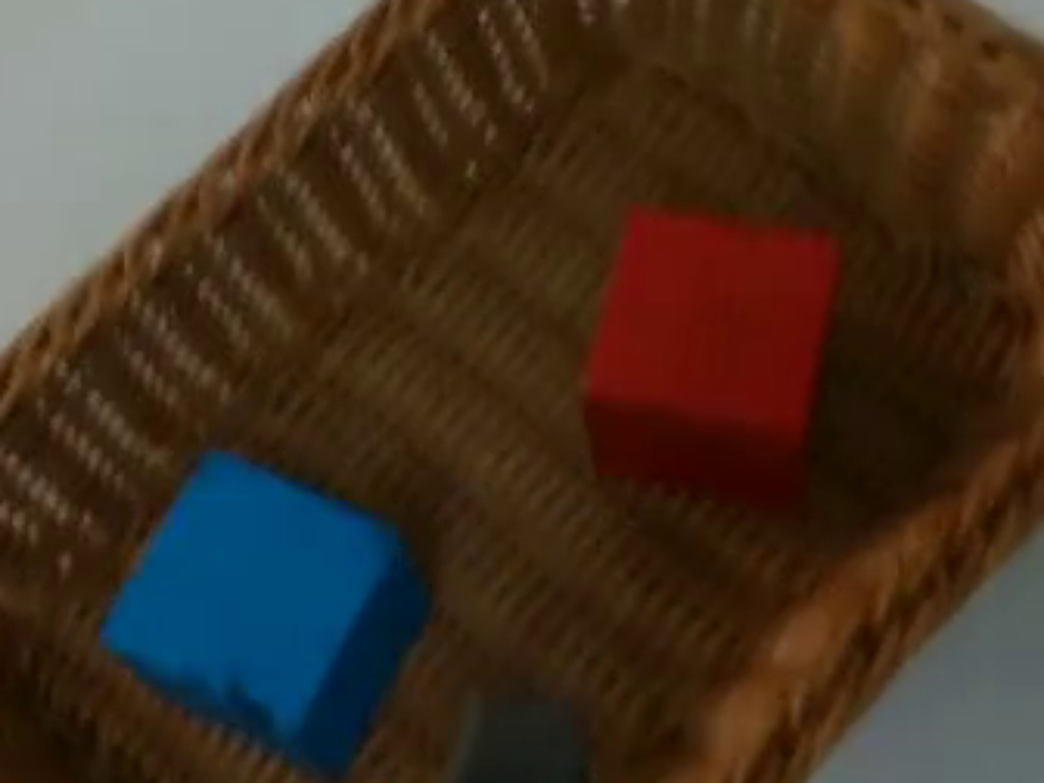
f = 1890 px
(1) For the red cube @ <719, 306> to come early in a sideways sweep across the picture, which side should the sweep start on, left or right?
A. right
B. left
Solution: A
(2) In a copy of this image mirrored left-to-right, is the red cube @ <719, 306> to the left or right of the blue cube @ <271, 607>?
A. left
B. right
Solution: A
(3) Calling sorted(objects, key=lambda o: o.y) on pixel coordinates with y pointing down, which is last, the red cube @ <719, 306> or the blue cube @ <271, 607>?
A. the blue cube
B. the red cube
Solution: A
